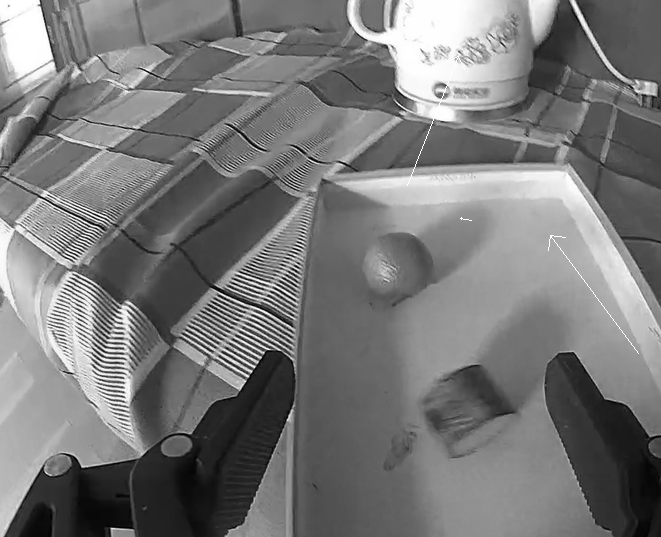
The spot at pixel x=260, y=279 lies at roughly 28.4 centimetres from the camera.
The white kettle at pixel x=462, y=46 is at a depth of 35.8 centimetres.
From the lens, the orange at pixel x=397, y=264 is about 23.3 centimetres away.
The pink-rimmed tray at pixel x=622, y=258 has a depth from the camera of 21.6 centimetres.
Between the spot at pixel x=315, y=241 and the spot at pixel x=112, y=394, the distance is 16.6 centimetres.
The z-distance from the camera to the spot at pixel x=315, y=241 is 27.3 centimetres.
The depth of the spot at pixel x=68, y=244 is 35.1 centimetres.
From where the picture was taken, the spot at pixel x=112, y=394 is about 24.9 centimetres away.
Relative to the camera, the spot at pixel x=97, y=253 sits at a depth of 31.4 centimetres.
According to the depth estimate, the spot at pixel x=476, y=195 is 30.6 centimetres from the camera.
